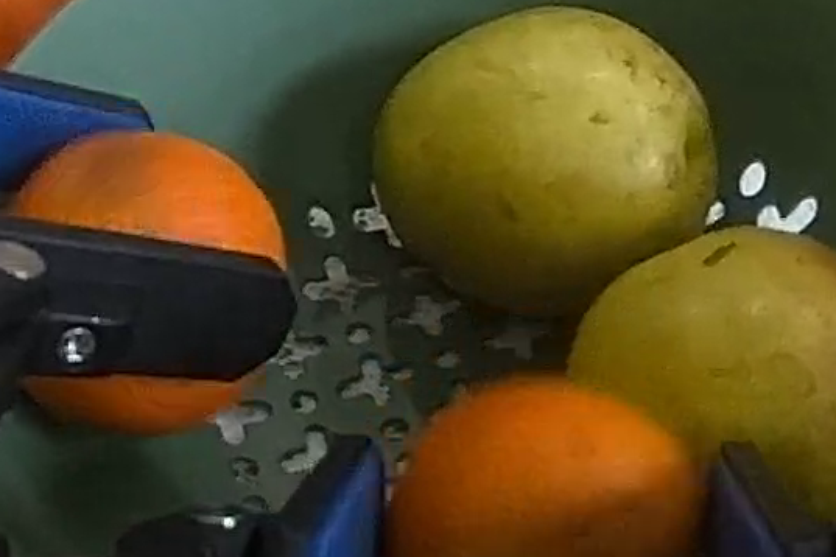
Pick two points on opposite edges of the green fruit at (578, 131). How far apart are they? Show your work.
Actual size ≈ 6.3 cm
Edge pixels: (408, 246), (678, 64)
Size in pixels = √((678 - 408)² + (246 - 64)²) = 326 px
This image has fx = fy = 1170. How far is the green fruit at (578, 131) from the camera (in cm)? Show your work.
Depth = focal length · actual size / size in pixels = 1170 · 6.3 / 326 = 22.6 cm
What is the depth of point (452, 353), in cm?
23.9
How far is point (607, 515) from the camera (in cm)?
12.3
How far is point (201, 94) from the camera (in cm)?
23.0
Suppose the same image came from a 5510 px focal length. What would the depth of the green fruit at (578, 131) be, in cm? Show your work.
Depth = focal length · actual size / size in pixels = 5510 · 6.3 / 326 = 106.5 cm
